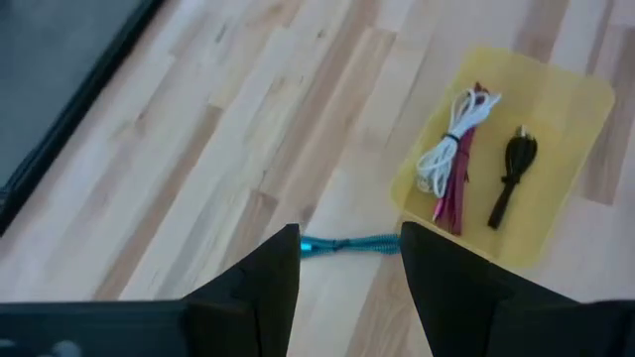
Query: Which has the larger depth value, point (433, 119) or the tray near (574, 89)?
Result: point (433, 119)
Query: How far is it from point (338, 143) over to point (447, 256)?
Result: 0.316 metres
Query: Measure point (532, 163) to point (578, 156), straight line.
Result: 0.048 metres
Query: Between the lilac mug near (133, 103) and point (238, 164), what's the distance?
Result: I'd need a view that shows the lilac mug, and this one doesn't.
